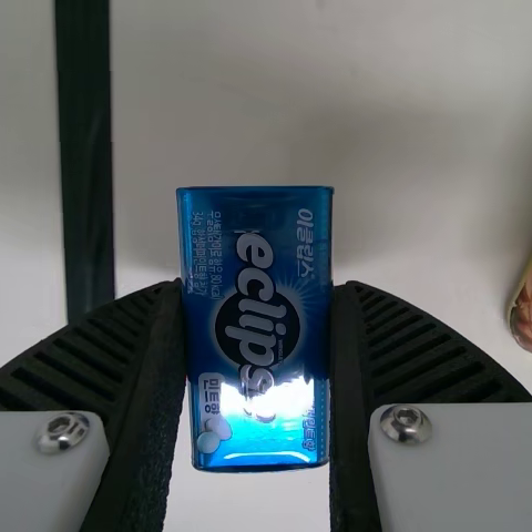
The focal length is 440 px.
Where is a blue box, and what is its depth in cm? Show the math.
Location: (254, 243)
Opposite edges: (254, 187), (254, 470)
Span in the image = 470 - 187 = 283 px
Actual span ≈ 7.0 cm
Depth = focal length · actual span / span in the image = 440 · 7.0 / 283 = 10.9 cm
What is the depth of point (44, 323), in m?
0.155
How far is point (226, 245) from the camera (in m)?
0.102
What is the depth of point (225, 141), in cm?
14.9
